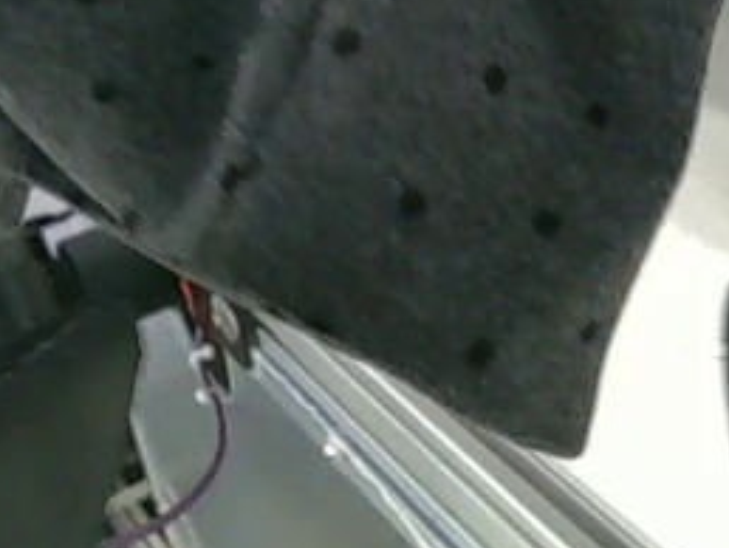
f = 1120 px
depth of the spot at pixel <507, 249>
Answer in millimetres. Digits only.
155
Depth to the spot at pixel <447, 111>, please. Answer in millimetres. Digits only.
152
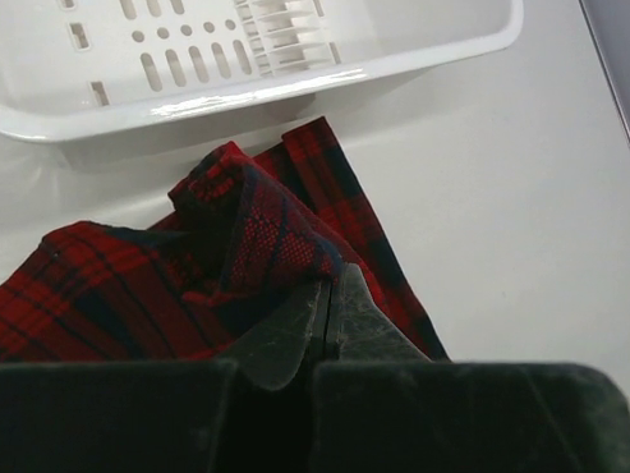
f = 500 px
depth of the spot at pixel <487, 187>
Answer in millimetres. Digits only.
519
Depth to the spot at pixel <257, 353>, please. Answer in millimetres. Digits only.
82
